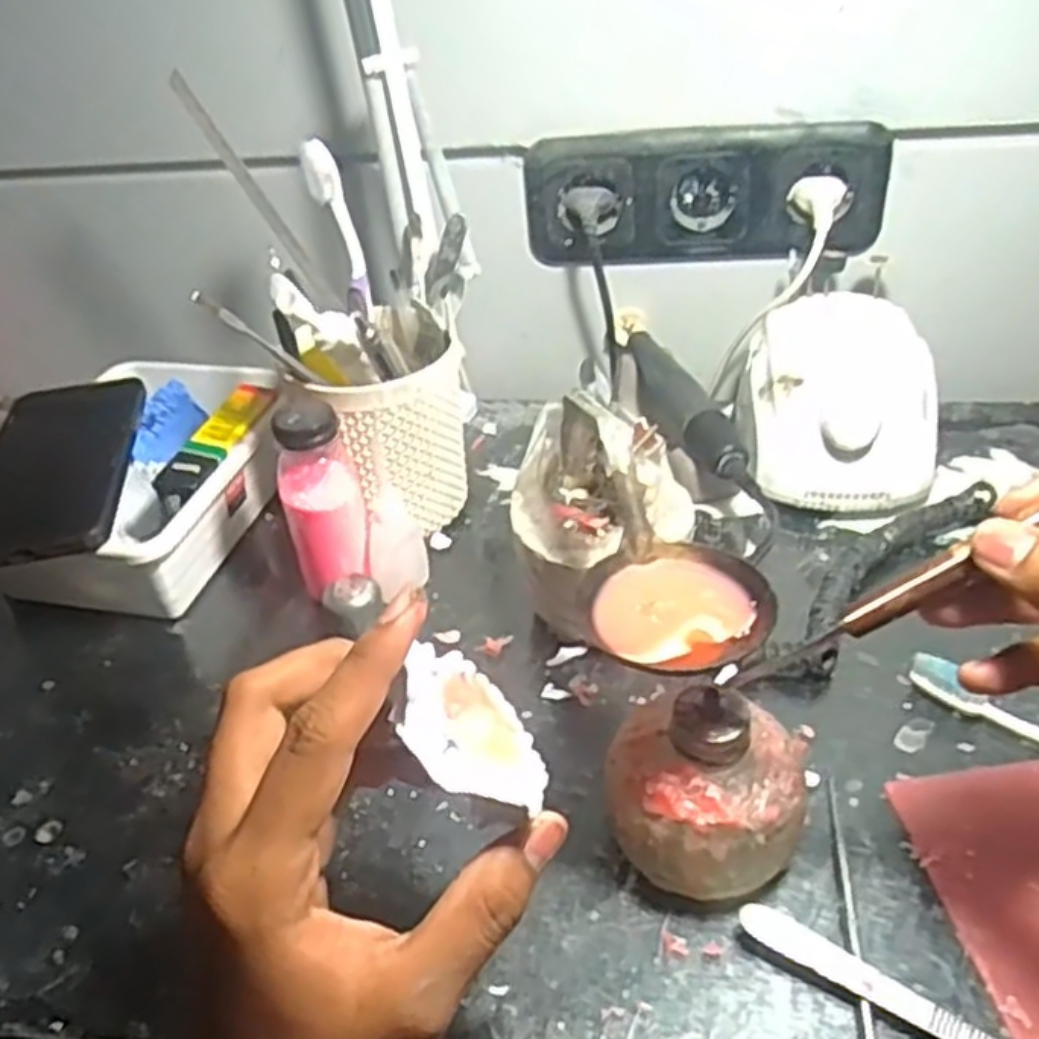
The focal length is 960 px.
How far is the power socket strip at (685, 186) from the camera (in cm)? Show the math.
Opposite edges: (525, 202), (888, 186)
Physical size ≈ 23.1 cm
Size in pixels = √((888 − 525)² + (202 − 186)²) = 363 px
Depth = focal length × physical size / size in pixels = 960 × 23.1 / 363 = 61.1 cm
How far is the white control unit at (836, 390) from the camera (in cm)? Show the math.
Opposite edges: (837, 291), (837, 514)
Physical size ≈ 13.0 cm
Size in pixels = 514 − 291 = 223 px
Depth = focal length × physical size / size in pixels = 960 × 13.0 / 223 = 56.0 cm
